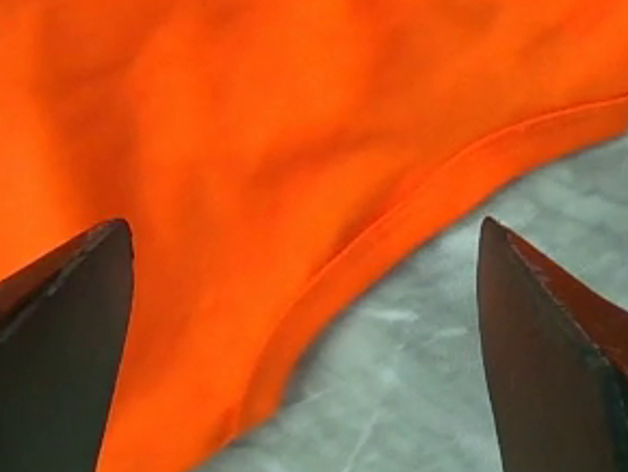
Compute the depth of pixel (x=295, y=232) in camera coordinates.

About 24.6 cm from the camera.

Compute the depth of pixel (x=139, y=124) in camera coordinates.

About 23.6 cm from the camera.

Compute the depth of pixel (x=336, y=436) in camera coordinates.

About 28.2 cm from the camera.

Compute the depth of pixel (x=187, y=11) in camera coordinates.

About 22.4 cm from the camera.

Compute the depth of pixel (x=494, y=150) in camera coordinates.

About 22.6 cm from the camera.

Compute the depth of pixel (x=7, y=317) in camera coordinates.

About 10.2 cm from the camera.

